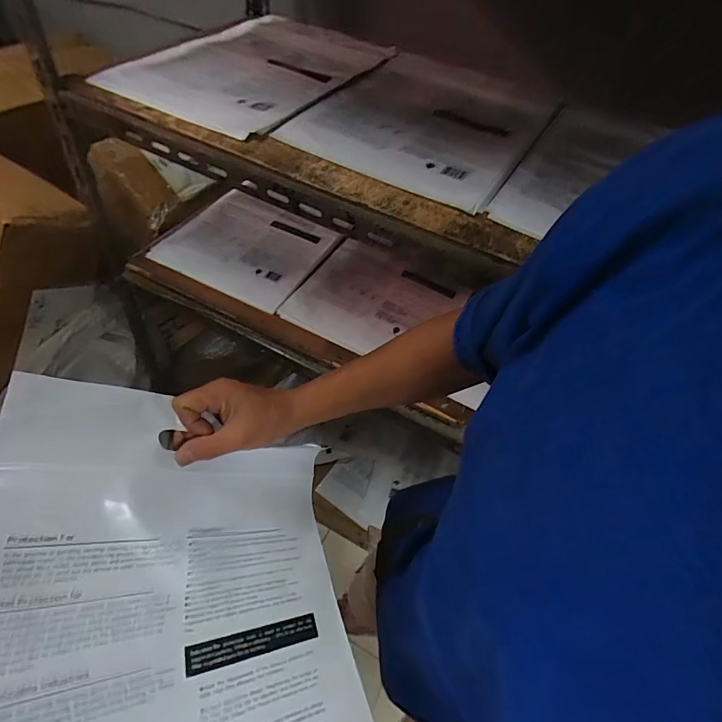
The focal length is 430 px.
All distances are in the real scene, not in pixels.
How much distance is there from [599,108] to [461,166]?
1.290 ft

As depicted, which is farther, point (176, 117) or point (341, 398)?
point (176, 117)

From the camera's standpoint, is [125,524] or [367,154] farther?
[367,154]

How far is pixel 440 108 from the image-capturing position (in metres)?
0.70

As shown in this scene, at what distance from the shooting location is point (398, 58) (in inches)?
32.17

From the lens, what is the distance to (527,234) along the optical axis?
0.51 metres

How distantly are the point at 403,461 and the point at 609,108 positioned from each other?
100.7 cm

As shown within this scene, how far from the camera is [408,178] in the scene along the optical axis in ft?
1.84

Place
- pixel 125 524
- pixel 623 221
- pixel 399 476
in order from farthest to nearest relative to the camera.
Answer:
1. pixel 399 476
2. pixel 125 524
3. pixel 623 221

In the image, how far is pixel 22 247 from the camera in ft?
2.39

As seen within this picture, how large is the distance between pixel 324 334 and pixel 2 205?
582mm

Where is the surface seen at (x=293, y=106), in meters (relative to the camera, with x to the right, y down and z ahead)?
(-0.102, -0.386, 0.647)

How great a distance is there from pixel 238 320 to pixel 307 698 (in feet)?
1.98

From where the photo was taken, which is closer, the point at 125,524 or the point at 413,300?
the point at 125,524

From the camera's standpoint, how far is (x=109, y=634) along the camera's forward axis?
12.14 inches

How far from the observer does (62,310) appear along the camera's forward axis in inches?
34.03

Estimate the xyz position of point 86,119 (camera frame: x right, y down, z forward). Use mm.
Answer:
(-428, -376, 664)

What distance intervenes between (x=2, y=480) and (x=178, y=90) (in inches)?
25.42

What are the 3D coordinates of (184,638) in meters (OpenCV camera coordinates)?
(-0.141, 0.223, 0.342)

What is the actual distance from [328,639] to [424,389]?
0.26 meters

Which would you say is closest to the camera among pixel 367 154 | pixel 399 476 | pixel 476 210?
pixel 476 210

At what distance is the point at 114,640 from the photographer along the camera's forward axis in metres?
0.31

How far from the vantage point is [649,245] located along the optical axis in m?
0.21
